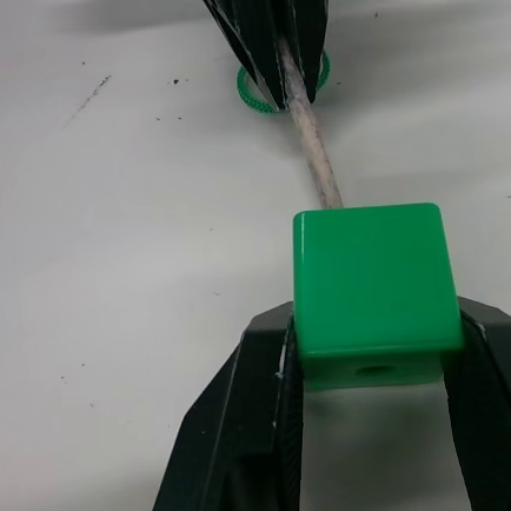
1. Any idea how wide the dark green plastic cube at (373, 293) is in cm?
2.8 cm
2. In this picture, how far from the camera is the dark green plastic cube at (373, 293) in cm?
7.9 cm
